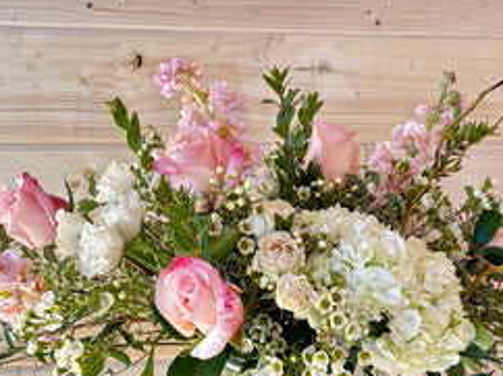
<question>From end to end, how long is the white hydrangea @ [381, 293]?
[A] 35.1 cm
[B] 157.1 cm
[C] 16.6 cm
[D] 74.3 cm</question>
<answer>C</answer>
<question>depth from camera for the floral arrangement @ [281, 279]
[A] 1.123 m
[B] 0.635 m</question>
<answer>A</answer>
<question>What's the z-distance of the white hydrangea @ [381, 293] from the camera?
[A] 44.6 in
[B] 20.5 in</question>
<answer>A</answer>
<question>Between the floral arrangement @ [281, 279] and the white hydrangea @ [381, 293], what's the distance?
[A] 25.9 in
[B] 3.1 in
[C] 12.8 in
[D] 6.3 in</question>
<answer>B</answer>
